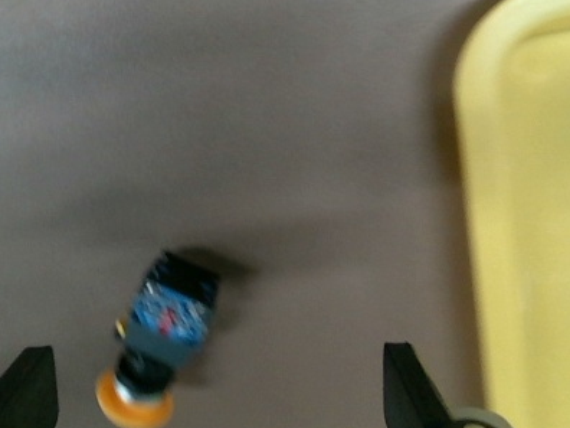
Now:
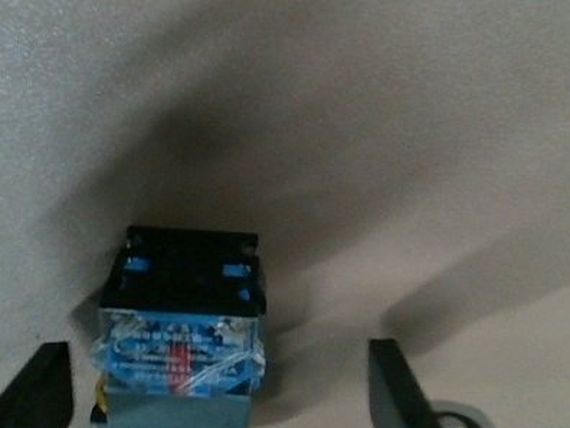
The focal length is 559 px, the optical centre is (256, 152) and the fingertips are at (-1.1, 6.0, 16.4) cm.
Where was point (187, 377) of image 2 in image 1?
[168, 327]
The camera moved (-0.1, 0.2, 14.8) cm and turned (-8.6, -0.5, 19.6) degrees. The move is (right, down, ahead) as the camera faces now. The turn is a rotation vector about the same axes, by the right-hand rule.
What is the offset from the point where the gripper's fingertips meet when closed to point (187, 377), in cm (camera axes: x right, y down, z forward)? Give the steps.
Same point in image 1: (168, 327)
Lens distortion: small
With the camera's turn undone = (168, 327) rotated by (8.6, 0.5, -19.6) degrees = (224, 257)
Disparity in y = 257 − 377 = -120 px
Pixels from centre = 257 − 152 = 105 px
Depth = (focal length × move down − pixels from centre × move ahead) ÷ disparity = (559 × 0.2 − 105 × 14.8) ÷ (-120) = (111.8 − 1554) ÷ (-120) = -1442.2 ÷ (-120) = 12.0 cm
Right of the camera = (x − centre x) × depth ÷ focal length = (187 − 256) × 12.0 ÷ 559 = -1.5 cm
Down from the camera = (y − centre y) × depth ÷ focal length = (377 − 152) × 12.0 ÷ 559 = 4.8 cm
From the fingertips = (right, down, depth) − fingertips = (-1.5, 4.8, 12.0) − (-1.1, 6.0, 16.4) = (-0.4, -1.2, -4.4) cm
Between the fingers? maybe
